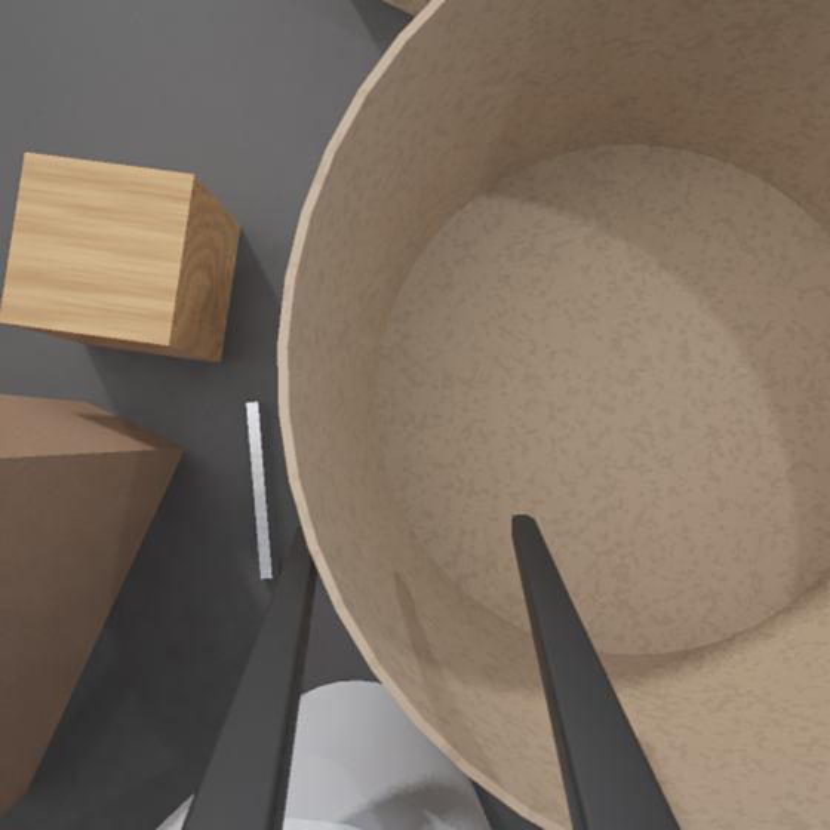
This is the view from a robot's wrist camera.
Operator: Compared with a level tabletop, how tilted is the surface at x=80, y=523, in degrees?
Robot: 90 deg
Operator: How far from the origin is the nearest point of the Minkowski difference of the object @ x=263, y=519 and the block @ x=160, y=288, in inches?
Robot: 0.6 in
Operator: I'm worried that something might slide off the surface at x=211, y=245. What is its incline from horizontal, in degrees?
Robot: 90 deg
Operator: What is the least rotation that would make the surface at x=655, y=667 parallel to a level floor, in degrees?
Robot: 82 deg
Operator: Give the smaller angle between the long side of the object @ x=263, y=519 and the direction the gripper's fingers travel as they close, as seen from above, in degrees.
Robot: 87 deg
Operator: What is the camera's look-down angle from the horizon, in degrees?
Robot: 88 deg
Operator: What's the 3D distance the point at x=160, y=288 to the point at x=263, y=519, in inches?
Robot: 2.8 in
